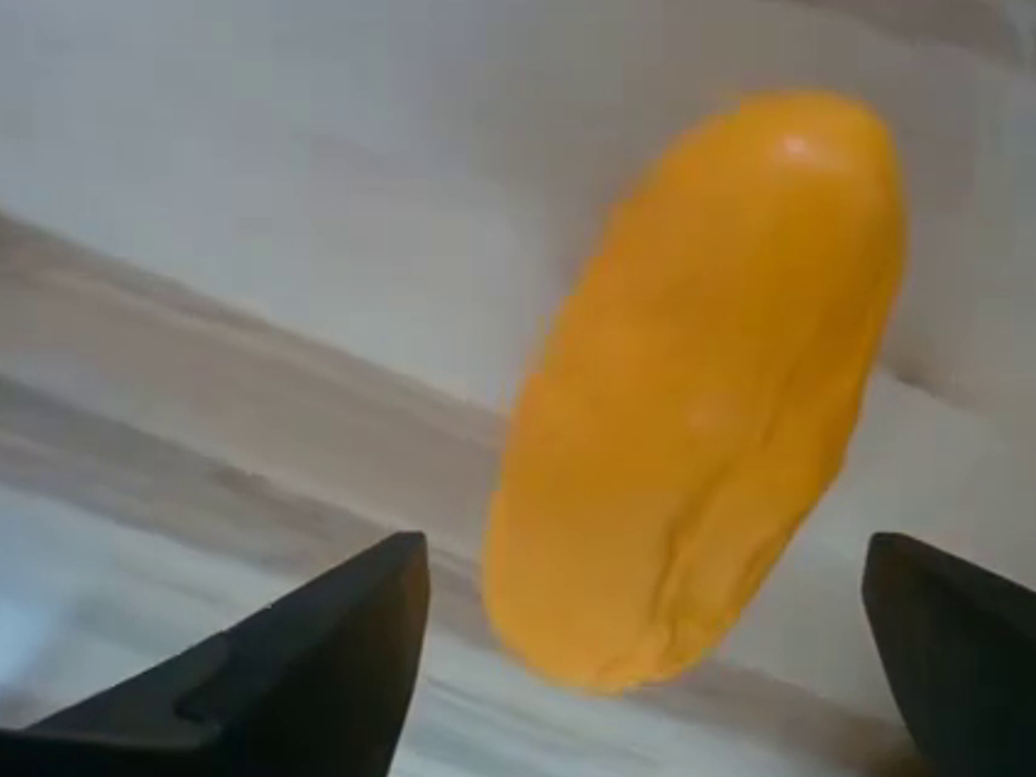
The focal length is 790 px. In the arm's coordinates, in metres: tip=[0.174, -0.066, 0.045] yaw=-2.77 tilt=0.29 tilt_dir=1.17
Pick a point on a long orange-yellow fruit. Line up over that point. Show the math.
Long orange-yellow fruit: pixel (690, 399)
Where the gripper would land: (671, 523)
Error right in the picture ≈ 0.002 m
Error up in the picture ≈ 0.022 m
Picture right, in the arm's axes = (cos(yaw), sin(yaw)) = (cos(-2.77), sin(-2.77)) = (-0.932, -0.363)
Picture up, in the arm's axes = (-sin(yaw), cos(yaw)) = (0.363, -0.932)
Move = error right * picture right + error up * picture up = 0.002 * (-0.932, -0.363) + 0.022 * (0.363, -0.932) = (0.006, -0.021) m
New position = tip + move = (0.174, -0.066) + (0.006, -0.021) = (0.180, -0.087) m
Length of the move = sqrt(0.006^2 + (-0.021)^2) = 0.022 m
Already lined up (within 0.02 m)? 0.022 >= 0.02, so no
